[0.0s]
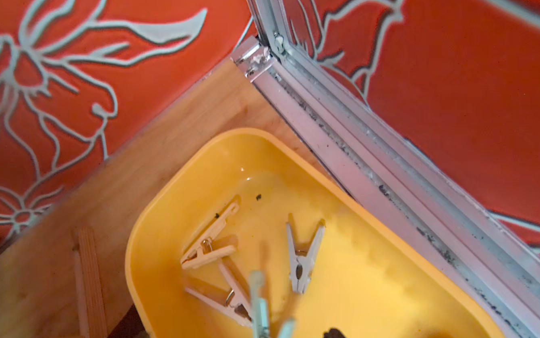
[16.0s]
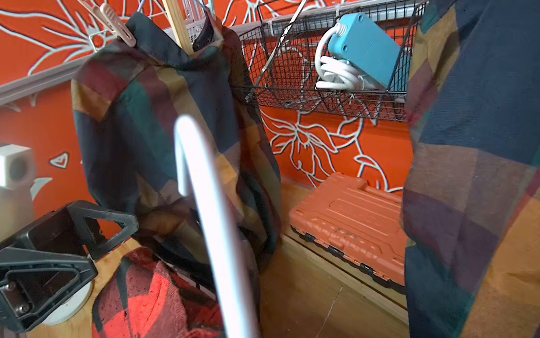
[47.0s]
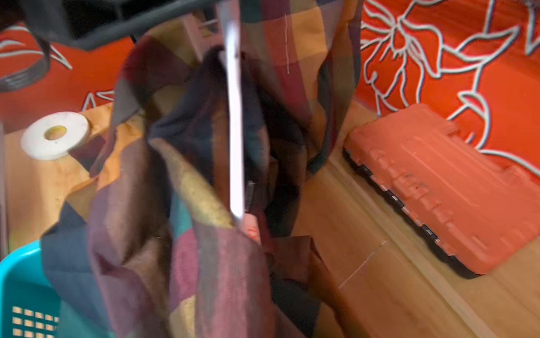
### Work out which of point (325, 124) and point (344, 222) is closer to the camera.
point (325, 124)

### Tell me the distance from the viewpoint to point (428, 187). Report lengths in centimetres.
43.0 centimeters

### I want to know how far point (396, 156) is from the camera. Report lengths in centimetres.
46.9 centimeters

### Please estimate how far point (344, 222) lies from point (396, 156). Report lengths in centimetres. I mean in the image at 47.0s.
13.3 centimeters

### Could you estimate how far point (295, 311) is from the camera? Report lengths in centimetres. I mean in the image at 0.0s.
21.5 centimeters

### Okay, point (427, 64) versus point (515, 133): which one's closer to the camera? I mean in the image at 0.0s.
point (515, 133)

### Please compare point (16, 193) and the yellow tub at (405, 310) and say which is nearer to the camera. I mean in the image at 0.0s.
the yellow tub at (405, 310)

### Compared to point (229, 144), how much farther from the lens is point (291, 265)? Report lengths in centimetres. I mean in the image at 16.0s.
7.6 centimeters

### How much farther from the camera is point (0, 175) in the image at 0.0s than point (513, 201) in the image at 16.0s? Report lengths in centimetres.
11.2 centimeters

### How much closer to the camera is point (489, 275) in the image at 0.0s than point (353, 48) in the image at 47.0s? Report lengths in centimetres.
26.4 centimeters

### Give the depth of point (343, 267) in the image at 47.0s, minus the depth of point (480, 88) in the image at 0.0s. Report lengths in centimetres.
19.5 centimeters

